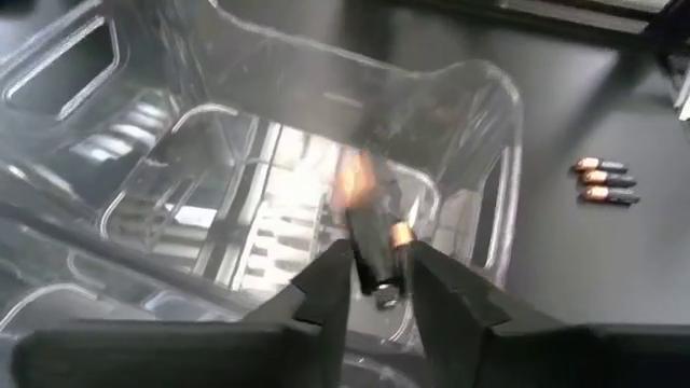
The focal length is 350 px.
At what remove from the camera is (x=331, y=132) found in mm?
316

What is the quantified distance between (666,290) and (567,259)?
82 millimetres

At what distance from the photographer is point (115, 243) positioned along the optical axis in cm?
25.3

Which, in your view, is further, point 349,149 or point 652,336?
point 349,149

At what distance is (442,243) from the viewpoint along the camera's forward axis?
10.62 inches

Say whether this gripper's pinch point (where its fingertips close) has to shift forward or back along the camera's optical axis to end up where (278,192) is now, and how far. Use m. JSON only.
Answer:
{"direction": "forward", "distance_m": 0.173}

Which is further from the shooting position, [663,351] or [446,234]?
[446,234]

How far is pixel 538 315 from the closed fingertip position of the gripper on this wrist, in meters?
0.053

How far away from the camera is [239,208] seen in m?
0.272

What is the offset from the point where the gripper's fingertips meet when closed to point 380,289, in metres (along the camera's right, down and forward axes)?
(0.000, 0.009, -0.003)

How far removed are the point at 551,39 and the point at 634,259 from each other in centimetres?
31.0

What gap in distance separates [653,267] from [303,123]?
318 millimetres

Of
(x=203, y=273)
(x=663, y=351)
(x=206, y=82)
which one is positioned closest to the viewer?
(x=663, y=351)

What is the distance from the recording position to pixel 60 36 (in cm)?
20.4

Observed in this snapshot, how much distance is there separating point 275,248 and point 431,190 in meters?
0.138

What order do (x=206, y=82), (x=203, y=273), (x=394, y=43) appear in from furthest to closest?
1. (x=394, y=43)
2. (x=206, y=82)
3. (x=203, y=273)

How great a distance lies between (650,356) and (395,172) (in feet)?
0.898

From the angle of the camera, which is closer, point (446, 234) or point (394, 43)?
point (446, 234)

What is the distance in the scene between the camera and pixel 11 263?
236mm

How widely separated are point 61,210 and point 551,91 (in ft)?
1.578

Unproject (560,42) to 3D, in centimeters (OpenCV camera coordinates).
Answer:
(27.6, -20.3, 44.9)

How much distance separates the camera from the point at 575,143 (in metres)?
0.352

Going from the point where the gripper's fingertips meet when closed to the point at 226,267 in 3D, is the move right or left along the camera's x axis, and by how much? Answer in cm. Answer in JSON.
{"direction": "left", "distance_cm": 9.7}

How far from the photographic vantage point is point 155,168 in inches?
11.11

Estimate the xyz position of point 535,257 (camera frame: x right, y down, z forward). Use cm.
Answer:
(14.7, 4.6, 27.3)

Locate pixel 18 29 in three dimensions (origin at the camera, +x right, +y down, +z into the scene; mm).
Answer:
(-348, -178, 366)

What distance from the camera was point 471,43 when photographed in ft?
1.390
